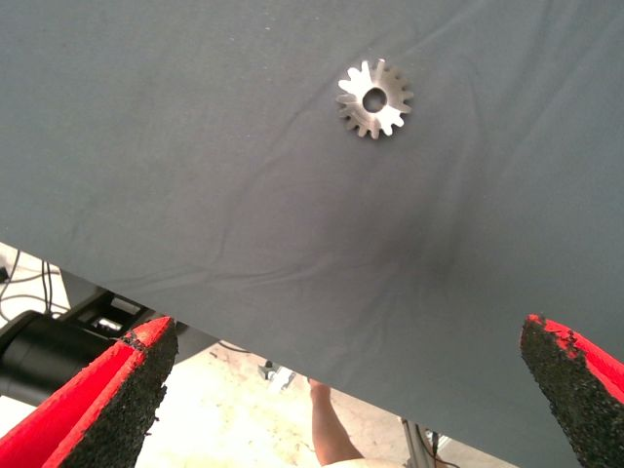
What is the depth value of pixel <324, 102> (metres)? Estimated at 0.281 m.
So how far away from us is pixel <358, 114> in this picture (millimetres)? About 277 mm from the camera.
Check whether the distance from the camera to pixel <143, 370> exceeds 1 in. Yes.
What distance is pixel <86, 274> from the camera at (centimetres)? Around 33.8 cm.
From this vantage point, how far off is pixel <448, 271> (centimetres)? About 33.7 cm from the camera.
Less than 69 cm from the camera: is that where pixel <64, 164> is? Yes.
